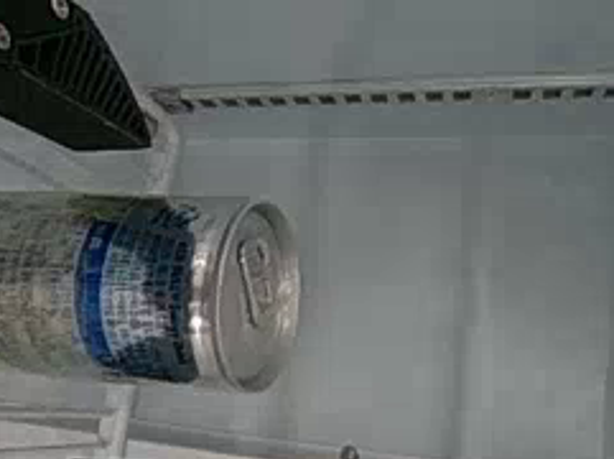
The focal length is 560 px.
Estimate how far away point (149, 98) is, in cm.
30.9
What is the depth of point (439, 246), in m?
0.302
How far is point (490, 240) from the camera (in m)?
0.296
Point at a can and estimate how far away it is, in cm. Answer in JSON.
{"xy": [77, 286], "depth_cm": 13.2}
